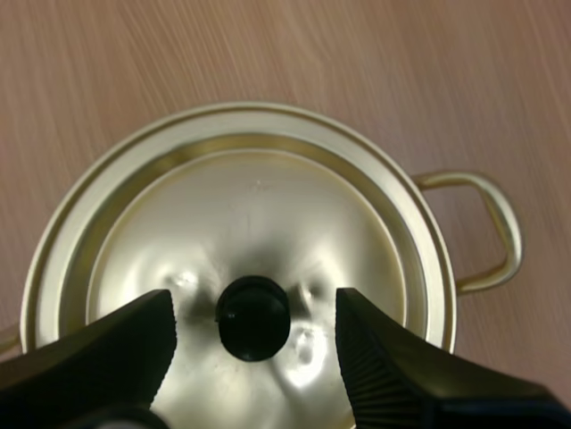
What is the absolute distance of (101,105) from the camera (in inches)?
8.11

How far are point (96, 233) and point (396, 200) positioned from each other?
126 millimetres

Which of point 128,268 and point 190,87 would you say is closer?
point 128,268

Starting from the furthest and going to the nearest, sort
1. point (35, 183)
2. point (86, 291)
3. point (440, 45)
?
point (440, 45) > point (35, 183) > point (86, 291)

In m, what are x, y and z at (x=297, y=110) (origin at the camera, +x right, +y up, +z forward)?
(0.002, 0.044, 0.148)

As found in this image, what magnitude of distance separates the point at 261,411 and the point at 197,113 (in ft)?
0.408

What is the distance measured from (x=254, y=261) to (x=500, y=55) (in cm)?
23.9

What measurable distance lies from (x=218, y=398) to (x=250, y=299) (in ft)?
0.180

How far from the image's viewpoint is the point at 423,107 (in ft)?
0.778

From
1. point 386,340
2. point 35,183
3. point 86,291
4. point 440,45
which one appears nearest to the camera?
point 386,340

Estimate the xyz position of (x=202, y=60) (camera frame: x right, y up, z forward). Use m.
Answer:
(-0.057, 0.097, 0.218)

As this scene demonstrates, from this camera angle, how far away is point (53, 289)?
13.3cm

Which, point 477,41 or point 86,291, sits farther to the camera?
point 477,41

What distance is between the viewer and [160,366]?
0.110 m

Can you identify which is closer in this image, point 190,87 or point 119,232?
point 119,232

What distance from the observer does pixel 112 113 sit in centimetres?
20.7

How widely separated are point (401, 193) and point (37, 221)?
0.198 meters

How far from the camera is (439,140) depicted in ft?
0.777

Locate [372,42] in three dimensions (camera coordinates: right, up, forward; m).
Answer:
(0.055, 0.117, 0.236)

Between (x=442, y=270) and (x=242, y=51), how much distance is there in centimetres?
17.7

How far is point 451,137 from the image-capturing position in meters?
0.238

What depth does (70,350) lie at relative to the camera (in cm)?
7.2

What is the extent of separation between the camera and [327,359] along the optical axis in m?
0.143
